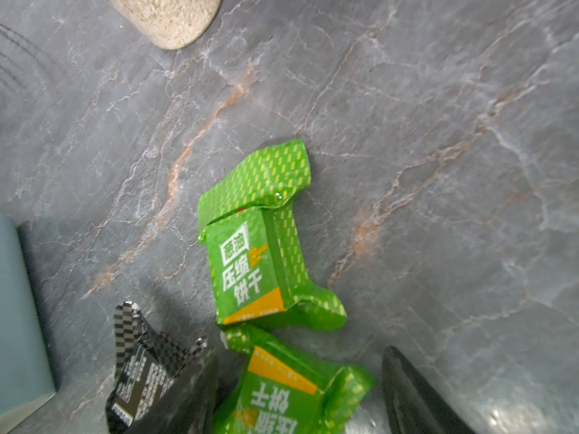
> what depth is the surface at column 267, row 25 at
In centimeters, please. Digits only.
13.3
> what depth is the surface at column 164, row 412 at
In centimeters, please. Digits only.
6.5
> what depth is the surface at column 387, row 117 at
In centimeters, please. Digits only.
10.5
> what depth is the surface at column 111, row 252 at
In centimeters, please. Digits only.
16.2
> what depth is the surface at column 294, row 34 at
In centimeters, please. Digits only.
12.7
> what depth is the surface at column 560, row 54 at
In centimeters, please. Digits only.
8.3
